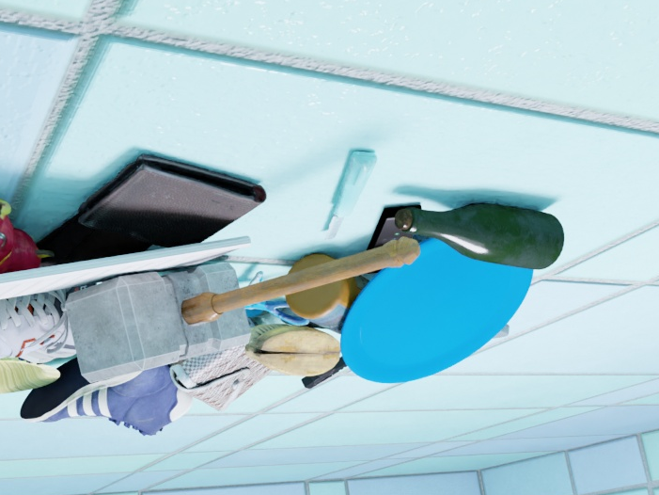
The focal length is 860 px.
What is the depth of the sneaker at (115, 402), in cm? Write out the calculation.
Edges: (30, 391), (191, 402)
Actual size across the view: about 21.3 cm
Size in pixels = sqrt((191 - 30)^2 + (402 - 391)^2) = 161 px
Distance from the camera = focal length * actual size / size in pixels = 860 * 21.3 / 161 = 113.8 cm
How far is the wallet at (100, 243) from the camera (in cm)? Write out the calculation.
Edges: (44, 259), (150, 244)
Actual size across the view: about 9.6 cm
Size in pixels = sqrt((150 - 44)^2 + (259 - 244)^2) = 107 px
Distance from the camera = focal length * actual size / size in pixels = 860 * 9.6 / 107 = 77.2 cm
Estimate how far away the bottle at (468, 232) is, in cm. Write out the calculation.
Edges: (394, 218), (563, 244)
Actual size across the view: about 15.5 cm
Size in pixels = sqrt((563 - 394)^2 + (244 - 218)^2) = 171 px
Distance from the camera = focal length * actual size / size in pixels = 860 * 15.5 / 171 = 78.0 cm
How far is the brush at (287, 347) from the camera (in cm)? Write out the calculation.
Edges: (246, 346), (340, 355)
Actual size across the view: about 11.4 cm
Size in pixels = sqrt((340 - 246)^2 + (355 - 346)^2) = 94 px
Distance from the camera = focal length * actual size / size in pixels = 860 * 11.4 / 94 = 104.3 cm
